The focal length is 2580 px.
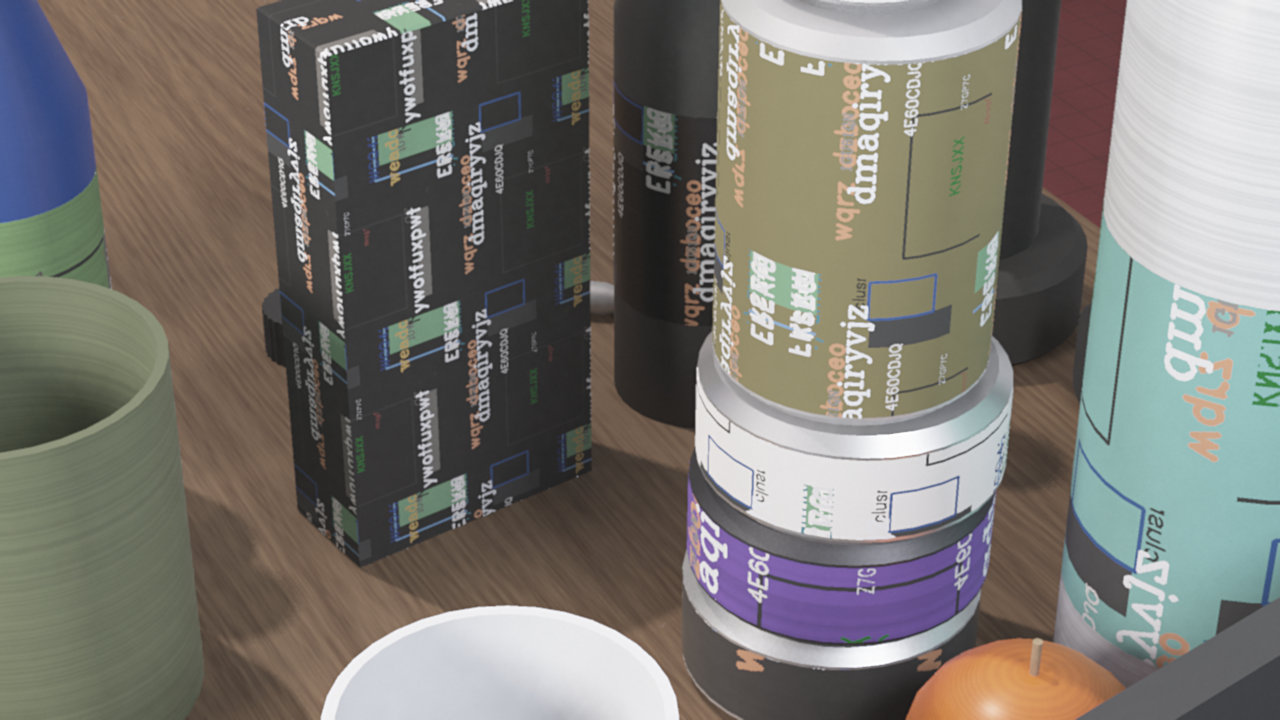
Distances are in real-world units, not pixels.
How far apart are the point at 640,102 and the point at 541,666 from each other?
0.740 ft

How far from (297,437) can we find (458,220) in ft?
0.31

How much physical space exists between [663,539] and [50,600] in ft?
0.68

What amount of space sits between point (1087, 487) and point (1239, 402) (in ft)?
0.21

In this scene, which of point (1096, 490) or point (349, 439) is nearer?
point (1096, 490)

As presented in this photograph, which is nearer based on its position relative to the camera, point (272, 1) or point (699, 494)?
point (699, 494)

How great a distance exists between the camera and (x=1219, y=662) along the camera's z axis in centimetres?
56.3

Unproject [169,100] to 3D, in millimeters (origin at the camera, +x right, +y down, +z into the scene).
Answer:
(-191, -106, 1051)

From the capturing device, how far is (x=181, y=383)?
2.867ft

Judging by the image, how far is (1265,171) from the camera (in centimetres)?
60.2

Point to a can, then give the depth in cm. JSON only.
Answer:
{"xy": [860, 203], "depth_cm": 62.7}

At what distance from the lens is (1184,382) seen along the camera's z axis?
2.103 ft

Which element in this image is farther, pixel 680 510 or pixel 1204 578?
pixel 680 510

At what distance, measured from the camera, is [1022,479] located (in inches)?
32.63

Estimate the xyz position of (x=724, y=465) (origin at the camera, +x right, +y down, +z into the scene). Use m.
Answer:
(0.022, 0.028, 0.686)

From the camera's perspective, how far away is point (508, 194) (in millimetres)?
756

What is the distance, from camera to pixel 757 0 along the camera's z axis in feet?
2.05

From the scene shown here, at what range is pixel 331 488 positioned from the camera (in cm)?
78.4
